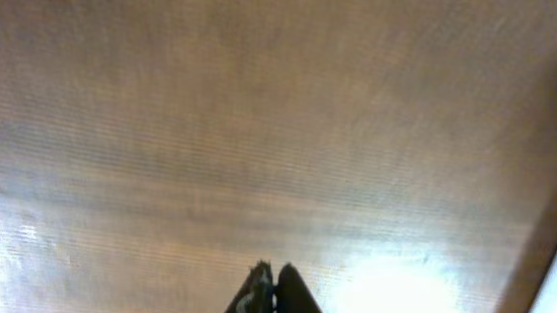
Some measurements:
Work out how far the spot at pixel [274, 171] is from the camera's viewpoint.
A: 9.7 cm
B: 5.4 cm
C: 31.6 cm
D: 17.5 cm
D
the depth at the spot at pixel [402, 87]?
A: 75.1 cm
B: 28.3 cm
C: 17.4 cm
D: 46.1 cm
C
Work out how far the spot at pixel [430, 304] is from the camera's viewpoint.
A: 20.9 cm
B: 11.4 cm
A
